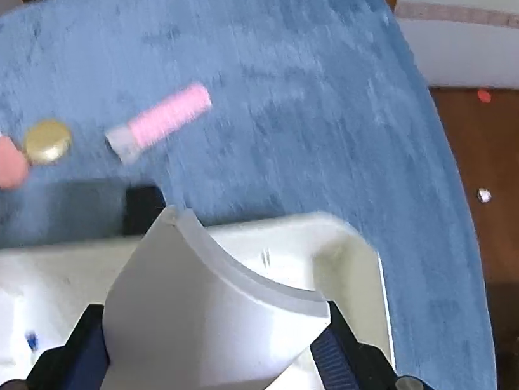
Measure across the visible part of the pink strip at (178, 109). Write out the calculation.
Actual size ~ 7.8 cm
Edges: (133, 137), (207, 91)
Size in pixels = sqrt((207 - 133)**2 + (137 - 91)**2) = 87 px
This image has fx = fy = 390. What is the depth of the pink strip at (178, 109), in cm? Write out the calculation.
Distance = focal length * actual size / size in pixels = 390 * 7.8 / 87 = 35.0 cm
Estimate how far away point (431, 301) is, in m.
0.27
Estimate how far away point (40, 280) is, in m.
0.31
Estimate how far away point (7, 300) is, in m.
0.31
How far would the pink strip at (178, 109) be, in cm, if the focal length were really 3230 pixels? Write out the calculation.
Distance = focal length * actual size / size in pixels = 3230 * 7.8 / 87 = 289.6 cm
